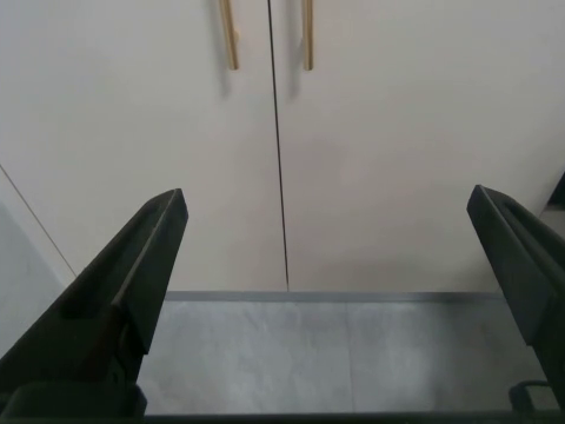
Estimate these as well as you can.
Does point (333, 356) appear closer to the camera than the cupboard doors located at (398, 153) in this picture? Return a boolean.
False
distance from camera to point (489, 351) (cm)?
71.2 centimeters
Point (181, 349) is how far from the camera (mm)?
738 millimeters
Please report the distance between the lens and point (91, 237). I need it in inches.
24.5 inches
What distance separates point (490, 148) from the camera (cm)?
47.5 centimeters
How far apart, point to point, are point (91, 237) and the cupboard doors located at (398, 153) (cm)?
48.7 centimeters
